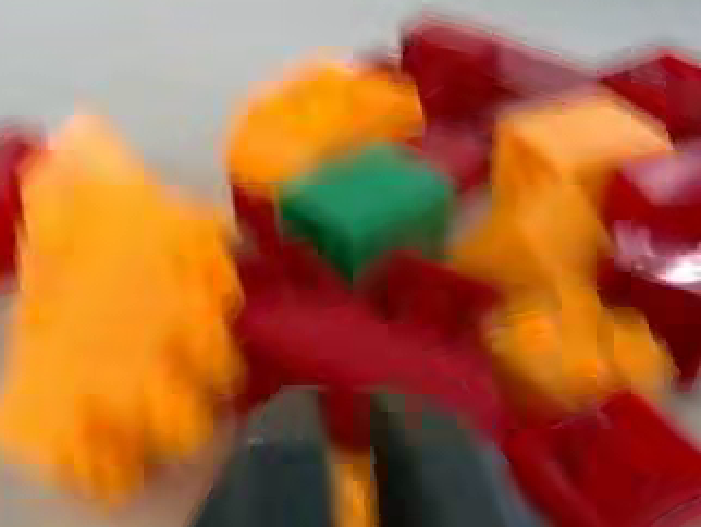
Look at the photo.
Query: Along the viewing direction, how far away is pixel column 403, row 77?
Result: Around 0.306 m
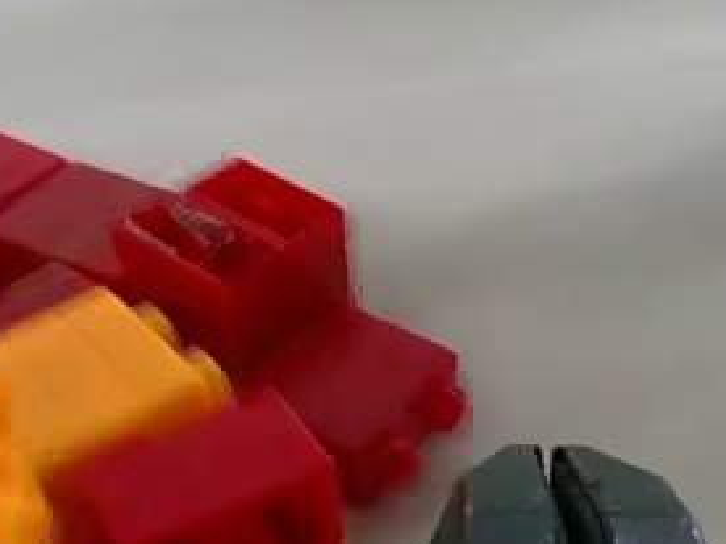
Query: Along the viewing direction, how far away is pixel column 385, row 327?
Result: Around 0.191 m
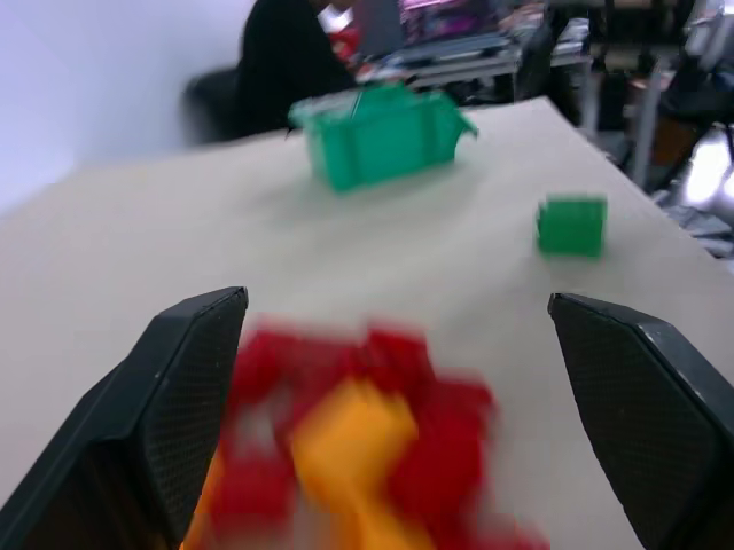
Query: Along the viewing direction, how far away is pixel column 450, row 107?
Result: Around 0.431 m
